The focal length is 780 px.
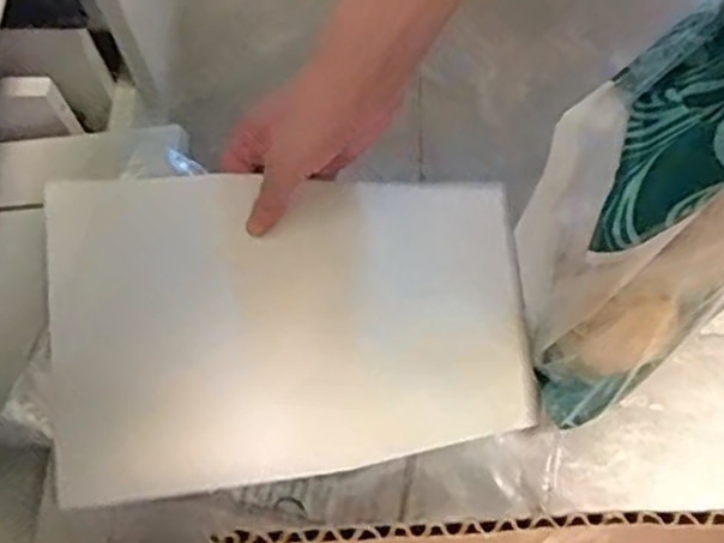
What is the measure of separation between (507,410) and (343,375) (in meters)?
0.100

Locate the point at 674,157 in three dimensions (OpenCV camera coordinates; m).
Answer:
(0.129, -0.047, 0.320)

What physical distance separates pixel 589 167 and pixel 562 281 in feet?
0.294

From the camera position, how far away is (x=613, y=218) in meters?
0.339

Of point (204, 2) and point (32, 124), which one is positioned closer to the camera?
point (32, 124)

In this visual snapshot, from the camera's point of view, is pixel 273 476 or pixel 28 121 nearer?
pixel 273 476

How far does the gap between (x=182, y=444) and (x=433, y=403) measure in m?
0.146

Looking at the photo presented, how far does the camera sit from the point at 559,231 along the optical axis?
372 mm

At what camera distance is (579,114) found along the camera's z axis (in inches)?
12.94

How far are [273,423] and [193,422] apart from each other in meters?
0.045

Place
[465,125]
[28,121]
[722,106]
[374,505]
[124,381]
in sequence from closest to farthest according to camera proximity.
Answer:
[722,106], [124,381], [374,505], [28,121], [465,125]

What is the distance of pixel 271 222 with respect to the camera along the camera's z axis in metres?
0.454

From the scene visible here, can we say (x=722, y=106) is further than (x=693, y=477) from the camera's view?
No

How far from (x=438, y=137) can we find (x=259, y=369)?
0.972 ft

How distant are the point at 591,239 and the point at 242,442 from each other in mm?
224

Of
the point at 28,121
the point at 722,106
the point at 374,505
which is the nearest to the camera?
the point at 722,106

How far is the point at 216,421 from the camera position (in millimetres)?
441

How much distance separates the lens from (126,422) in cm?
42.9

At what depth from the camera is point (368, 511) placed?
47.7cm

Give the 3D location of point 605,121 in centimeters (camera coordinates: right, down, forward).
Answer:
(10.2, -6.3, 32.5)

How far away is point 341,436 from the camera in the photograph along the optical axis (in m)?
0.453

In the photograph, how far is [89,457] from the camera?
1.378ft

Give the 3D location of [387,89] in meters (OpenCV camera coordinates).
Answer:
(0.014, -0.098, 0.416)
